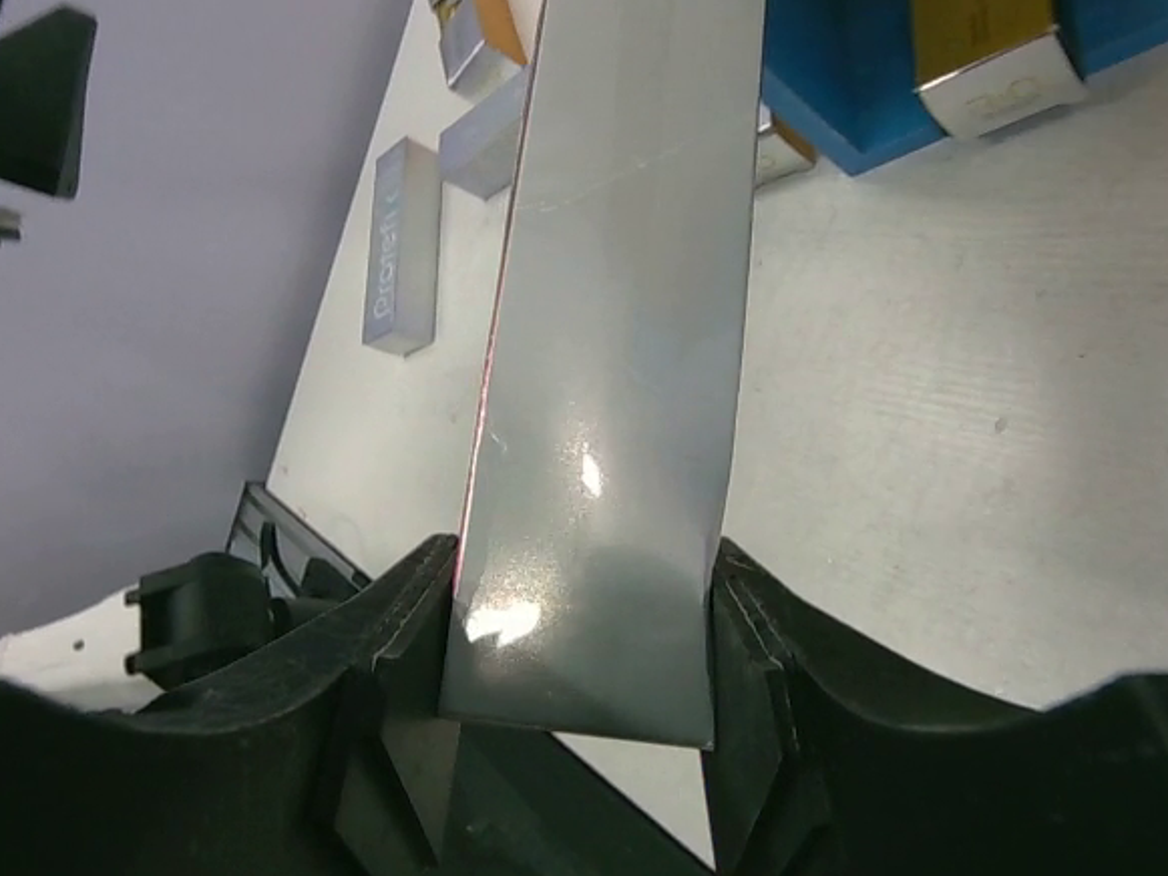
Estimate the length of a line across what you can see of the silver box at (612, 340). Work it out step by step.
Physical span: about 4.0 cm
Endpoints: (493, 331), (740, 350)
Span in the image = sqrt((740 - 493)^2 + (350 - 331)^2) = 248 px
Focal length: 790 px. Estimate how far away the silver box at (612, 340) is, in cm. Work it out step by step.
Depth = focal length * physical span / span in the image = 790 * 4.0 / 248 = 12.7 cm
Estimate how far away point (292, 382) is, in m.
0.821
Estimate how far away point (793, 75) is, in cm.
31.3
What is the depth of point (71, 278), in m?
0.672
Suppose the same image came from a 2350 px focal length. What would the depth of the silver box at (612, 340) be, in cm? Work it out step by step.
Depth = focal length * physical span / span in the image = 2350 * 4.0 / 248 = 37.9 cm
